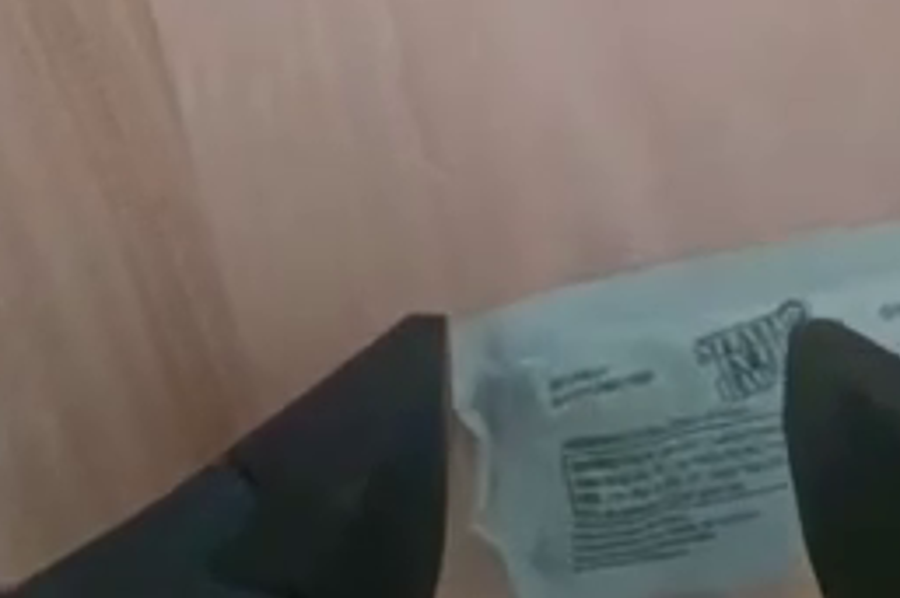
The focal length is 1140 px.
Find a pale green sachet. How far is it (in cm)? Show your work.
Location: (726, 456)
Edges: (701, 255), (766, 581)
Span in the image = sqrt((766 - 701)^2 + (581 - 255)^2) = 332 px
True span: about 3.7 cm
Depth = focal length * true span / span in the image = 1140 * 3.7 / 332 = 12.7 cm
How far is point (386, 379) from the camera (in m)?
0.086
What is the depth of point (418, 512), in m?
0.086
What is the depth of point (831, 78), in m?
0.128
